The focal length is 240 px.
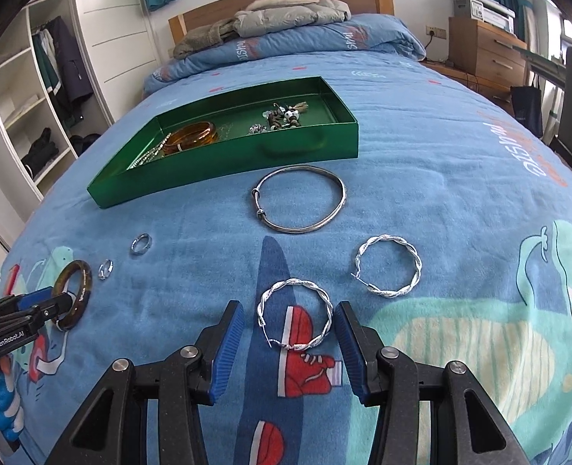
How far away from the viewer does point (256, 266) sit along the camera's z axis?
0.139 meters

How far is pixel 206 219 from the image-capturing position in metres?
0.174

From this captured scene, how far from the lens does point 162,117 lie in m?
0.353

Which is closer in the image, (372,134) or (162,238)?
(162,238)

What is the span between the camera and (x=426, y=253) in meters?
0.126

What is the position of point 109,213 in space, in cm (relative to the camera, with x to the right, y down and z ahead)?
(-20.3, -2.5, 22.0)

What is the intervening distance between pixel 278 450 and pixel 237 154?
209 millimetres

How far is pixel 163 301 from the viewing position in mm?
134

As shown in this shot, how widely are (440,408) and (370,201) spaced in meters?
0.136

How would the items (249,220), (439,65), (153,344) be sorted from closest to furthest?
(153,344) → (249,220) → (439,65)

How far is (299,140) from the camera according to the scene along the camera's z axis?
0.616 ft

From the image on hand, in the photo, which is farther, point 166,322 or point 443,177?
point 443,177

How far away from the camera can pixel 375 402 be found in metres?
0.060

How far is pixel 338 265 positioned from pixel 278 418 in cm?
8.8

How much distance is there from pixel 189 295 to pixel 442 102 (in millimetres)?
466

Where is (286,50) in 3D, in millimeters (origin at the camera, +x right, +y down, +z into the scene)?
(1, -902, 925)

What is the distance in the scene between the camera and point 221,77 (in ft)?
2.311
